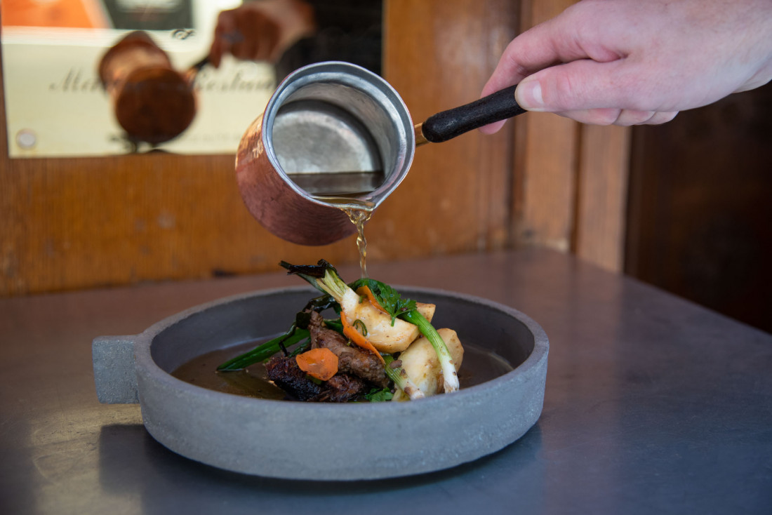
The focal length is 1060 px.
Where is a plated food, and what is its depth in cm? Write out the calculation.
Position in the image: (356, 345)
Opposite edges: (222, 363), (463, 350)
Apparent size = √((463 - 222)² + (363 - 350)²) = 241 px
Actual size ≈ 13.6 cm
Distance = focal length × actual size / apparent size = 1060 × 13.6 / 241 = 59.8 cm
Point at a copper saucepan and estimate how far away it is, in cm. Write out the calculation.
Position in the image: (340, 146)
Opposite edges: (240, 189), (514, 86)
Apparent size = √((514 - 240)² + (189 - 86)²) = 293 px
Actual size ≈ 17.5 cm
Distance = focal length × actual size / apparent size = 1060 × 17.5 / 293 = 63.3 cm
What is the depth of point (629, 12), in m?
0.575
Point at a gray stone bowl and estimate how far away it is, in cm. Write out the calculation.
Position in the image: (315, 422)
Opposite edges: (99, 389), (540, 400)
Apparent size = √((540 - 99)² + (400 - 389)²) = 441 px
Actual size ≈ 22.0 cm
Distance = focal length × actual size / apparent size = 1060 × 22.0 / 441 = 52.9 cm
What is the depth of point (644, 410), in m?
0.610
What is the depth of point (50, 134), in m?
0.840
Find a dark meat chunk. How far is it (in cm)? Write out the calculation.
Position in the image: (310, 387)
Opposite edges: (265, 370), (363, 392)
Apparent size = √((363 - 265)² + (392 - 370)²) = 100 px
Actual size ≈ 5.6 cm
Distance = focal length × actual size / apparent size = 1060 × 5.6 / 100 = 59.4 cm
